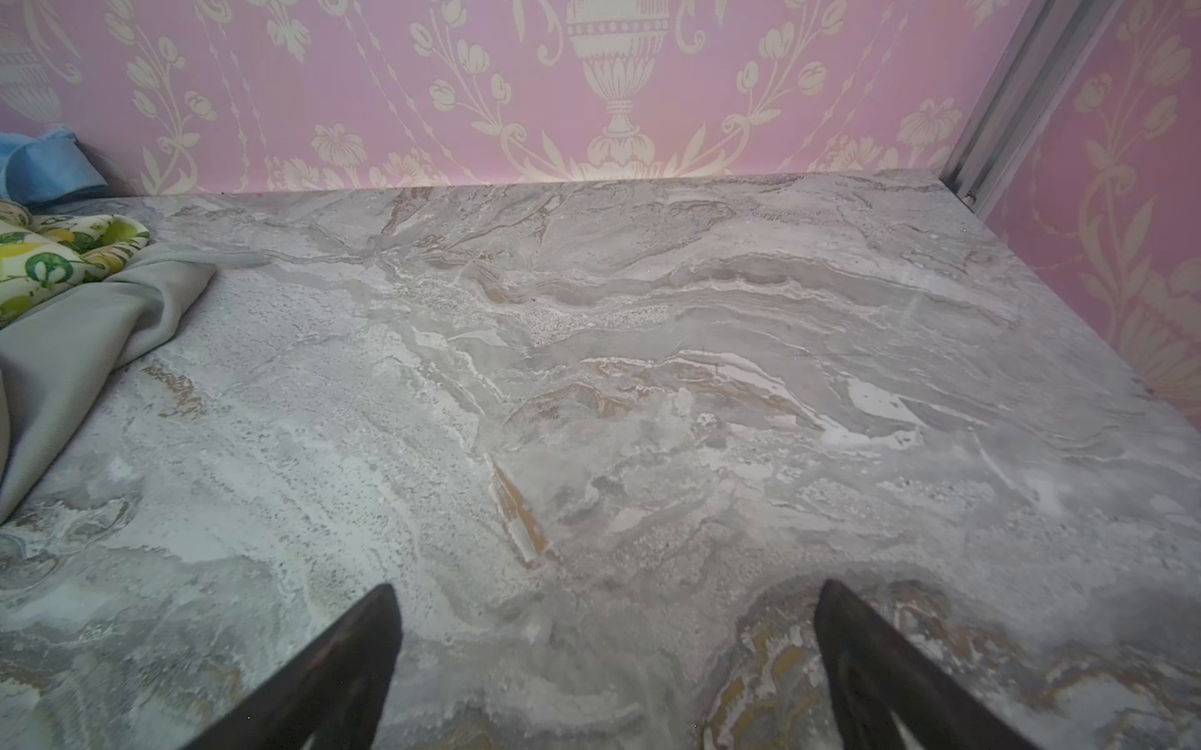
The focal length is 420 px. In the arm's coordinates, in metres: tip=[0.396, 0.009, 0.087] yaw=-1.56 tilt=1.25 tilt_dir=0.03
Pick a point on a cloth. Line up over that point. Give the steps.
Cloth: at (102, 324)
Going straight down, the gripper lands at: (610, 681)
Error right in the image ≈ -0.304 m
Error up in the image ≈ 0.170 m
Image right, in the arm's axes = (cos(yaw), sin(yaw)) = (cos(-1.56), sin(-1.56)) = (0.011, -1.000)
Image up, in the arm's axes = (-sin(yaw), cos(yaw)) = (1.000, 0.011)
Move = error right · image right + error up · image up = -0.304 · (0.011, -1.000) + 0.170 · (1.000, 0.011) = (0.167, 0.306) m
Goal = tip + move = (0.396, 0.009) + (0.167, 0.306) = (0.563, 0.315) m
Length of the move = √(0.167² + 0.306²) = 0.349 m
Already lined up (within 0.02 m)? 0.349 ≥ 0.02, so no
